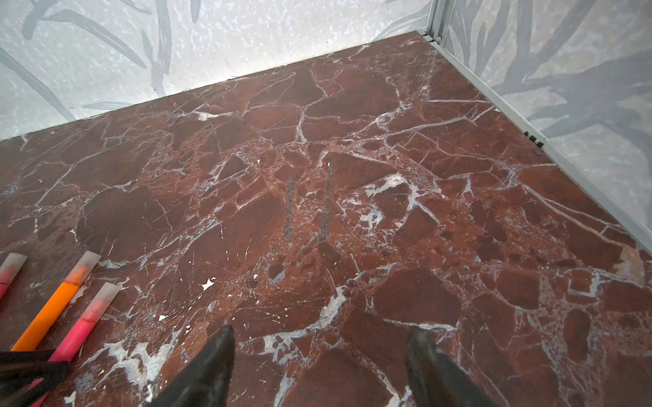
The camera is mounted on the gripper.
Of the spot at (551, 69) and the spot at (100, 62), the spot at (551, 69) is lower.
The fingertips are 121 millimetres off the table.
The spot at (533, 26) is 48 millimetres above the table.
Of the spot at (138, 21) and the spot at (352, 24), the spot at (138, 21) is higher.
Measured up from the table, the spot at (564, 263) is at 0 millimetres.
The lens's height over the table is 226 millimetres.
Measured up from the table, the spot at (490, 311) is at 0 millimetres.
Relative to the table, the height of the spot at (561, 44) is 47 millimetres.
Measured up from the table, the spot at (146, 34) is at 86 millimetres.
